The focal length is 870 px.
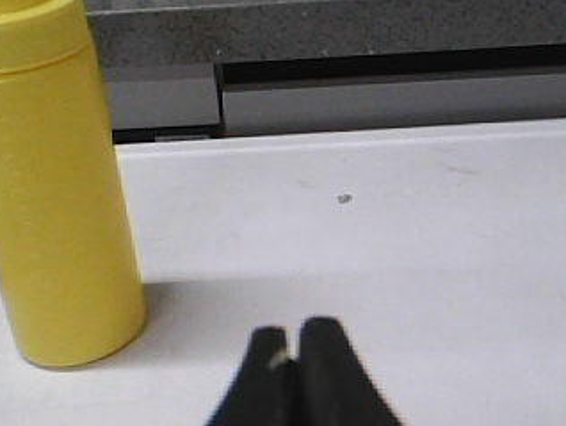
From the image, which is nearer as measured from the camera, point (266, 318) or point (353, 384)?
point (353, 384)

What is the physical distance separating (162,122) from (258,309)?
22.2 centimetres

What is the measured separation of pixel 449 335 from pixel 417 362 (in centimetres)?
2.4

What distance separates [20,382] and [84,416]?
4.1 centimetres

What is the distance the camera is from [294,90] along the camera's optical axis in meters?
0.595

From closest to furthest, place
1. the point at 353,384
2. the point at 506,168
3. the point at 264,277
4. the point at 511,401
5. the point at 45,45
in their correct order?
the point at 353,384, the point at 45,45, the point at 511,401, the point at 264,277, the point at 506,168

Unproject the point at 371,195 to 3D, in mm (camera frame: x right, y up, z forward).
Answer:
(53, 11, 522)

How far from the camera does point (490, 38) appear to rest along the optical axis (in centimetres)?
55.0

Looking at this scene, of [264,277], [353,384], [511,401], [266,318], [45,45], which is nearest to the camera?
[353,384]

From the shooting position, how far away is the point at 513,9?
540mm

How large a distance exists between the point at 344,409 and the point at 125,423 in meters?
0.302

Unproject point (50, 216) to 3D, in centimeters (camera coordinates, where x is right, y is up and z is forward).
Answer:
(-9.2, -0.1, 34.9)

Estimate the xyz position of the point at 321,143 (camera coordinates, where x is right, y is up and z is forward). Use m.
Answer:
(0.026, 0.046, 0.584)

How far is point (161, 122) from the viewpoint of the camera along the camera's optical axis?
2.015 ft

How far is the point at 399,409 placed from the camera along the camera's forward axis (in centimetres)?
37.0

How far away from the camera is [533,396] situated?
369 mm

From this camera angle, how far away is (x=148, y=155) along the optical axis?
1.936 ft

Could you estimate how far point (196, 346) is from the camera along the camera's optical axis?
41.3 centimetres

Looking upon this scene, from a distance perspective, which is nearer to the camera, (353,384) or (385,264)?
(353,384)

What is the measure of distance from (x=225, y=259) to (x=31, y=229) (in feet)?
0.464

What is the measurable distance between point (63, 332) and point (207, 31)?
0.245 meters

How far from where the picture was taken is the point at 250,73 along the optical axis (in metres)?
0.603

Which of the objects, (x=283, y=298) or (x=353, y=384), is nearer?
(x=353, y=384)
